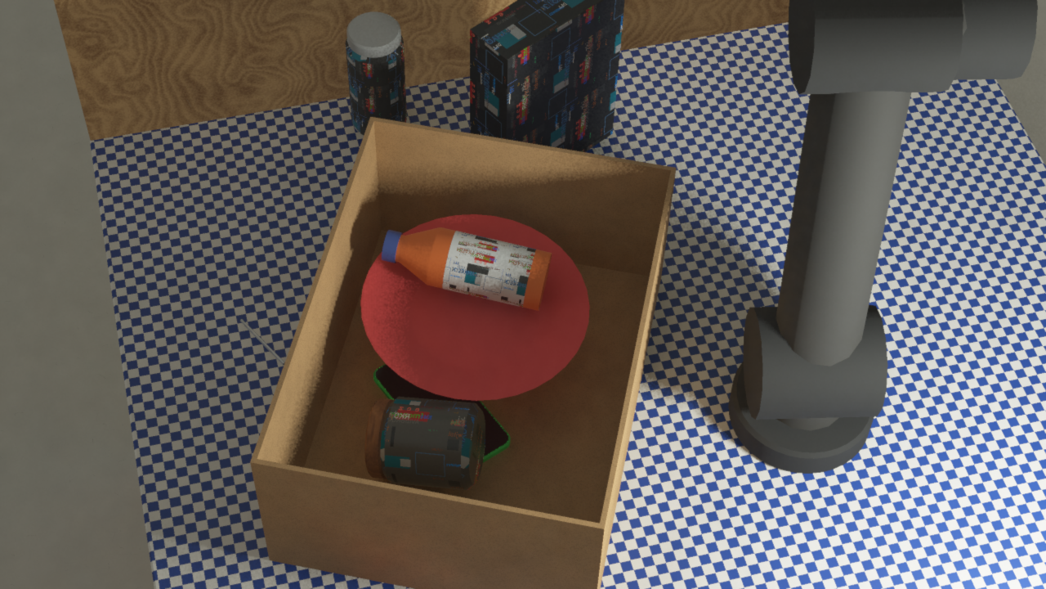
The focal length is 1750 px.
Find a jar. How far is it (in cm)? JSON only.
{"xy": [375, 69], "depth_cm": 181.3}
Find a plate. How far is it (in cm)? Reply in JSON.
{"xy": [472, 327], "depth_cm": 166.4}
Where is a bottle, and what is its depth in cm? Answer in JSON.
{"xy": [472, 265], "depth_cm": 163.8}
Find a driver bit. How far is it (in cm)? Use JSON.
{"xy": [261, 341], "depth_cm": 173.6}
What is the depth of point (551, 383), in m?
1.713
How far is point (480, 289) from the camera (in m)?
1.646
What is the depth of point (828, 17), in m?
1.322
